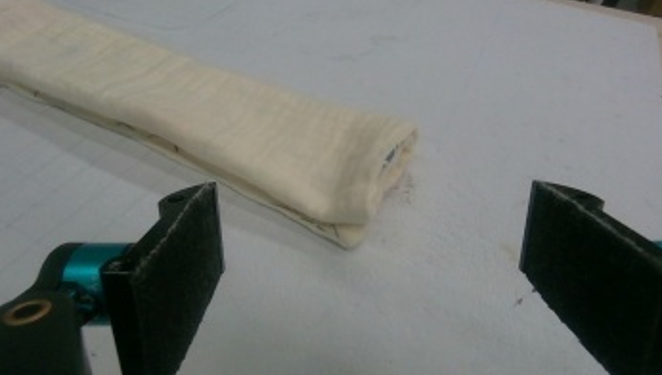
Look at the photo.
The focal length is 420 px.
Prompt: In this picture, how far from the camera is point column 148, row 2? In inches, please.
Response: The depth is 13.7 in.

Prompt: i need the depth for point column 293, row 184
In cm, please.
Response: Maybe 18.5 cm.

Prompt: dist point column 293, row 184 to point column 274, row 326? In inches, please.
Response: Estimated: 2.4 in.

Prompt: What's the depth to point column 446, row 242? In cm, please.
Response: 18.7 cm, roughly.

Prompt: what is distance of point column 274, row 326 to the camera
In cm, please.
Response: The depth is 15.7 cm.

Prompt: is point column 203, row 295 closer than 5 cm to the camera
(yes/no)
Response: No.

